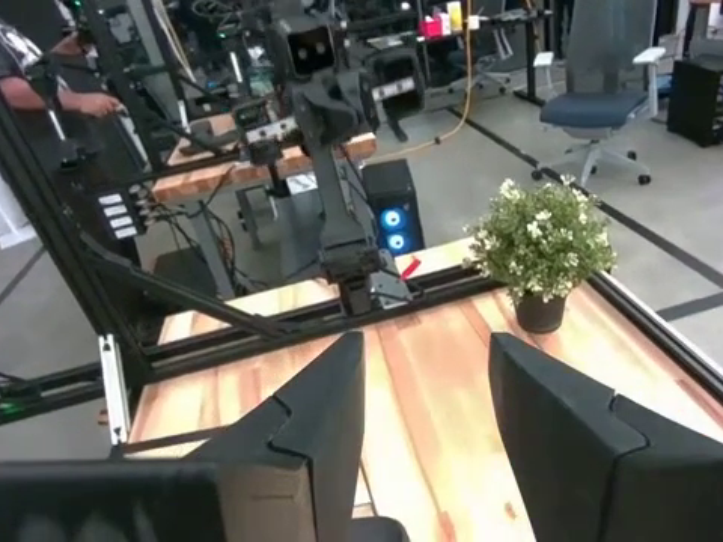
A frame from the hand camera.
- front-most of point column 76, row 350, point column 62, row 213: point column 62, row 213
- point column 704, row 128 camera distance (metres): 3.19
- point column 127, row 402 camera distance (metres): 0.73
